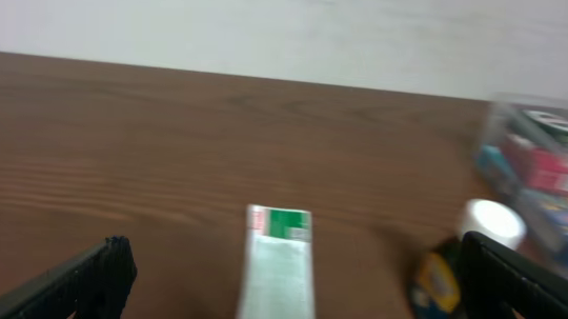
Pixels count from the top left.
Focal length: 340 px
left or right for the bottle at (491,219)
right
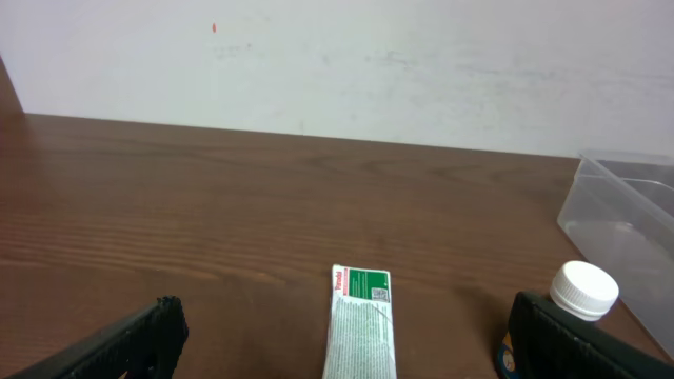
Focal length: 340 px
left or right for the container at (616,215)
right
